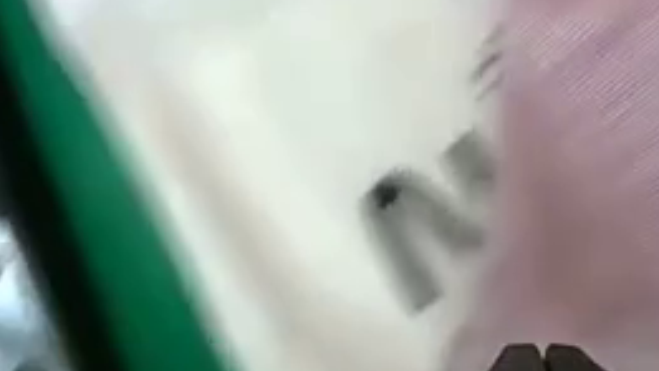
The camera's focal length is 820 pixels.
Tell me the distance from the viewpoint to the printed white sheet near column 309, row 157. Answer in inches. 7.8in
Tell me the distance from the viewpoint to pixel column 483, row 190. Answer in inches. 6.9in
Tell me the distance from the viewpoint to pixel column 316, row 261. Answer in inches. 7.9in
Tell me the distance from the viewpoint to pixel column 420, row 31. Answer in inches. 7.2in
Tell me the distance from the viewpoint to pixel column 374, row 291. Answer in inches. 7.6in
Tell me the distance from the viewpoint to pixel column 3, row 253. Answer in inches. 8.5in
